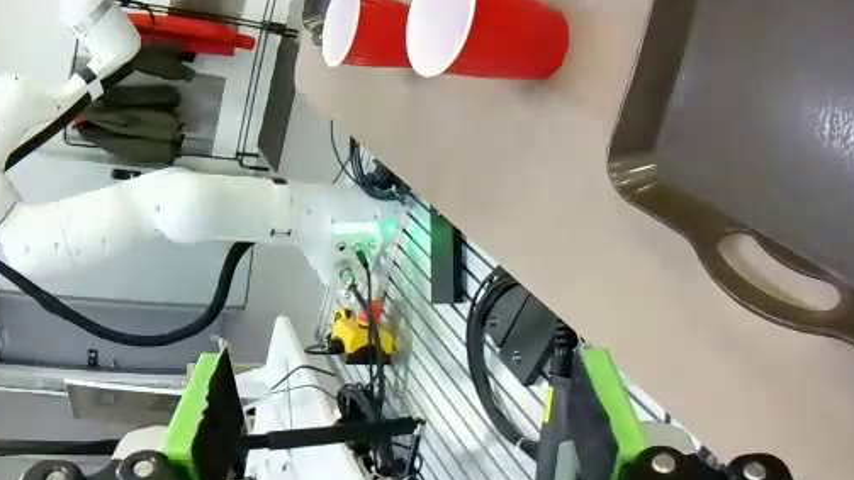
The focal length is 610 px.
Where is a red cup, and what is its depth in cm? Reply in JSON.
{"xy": [481, 26], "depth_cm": 42.6}
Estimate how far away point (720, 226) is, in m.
0.335
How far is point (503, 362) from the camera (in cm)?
71.6
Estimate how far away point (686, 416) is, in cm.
34.4
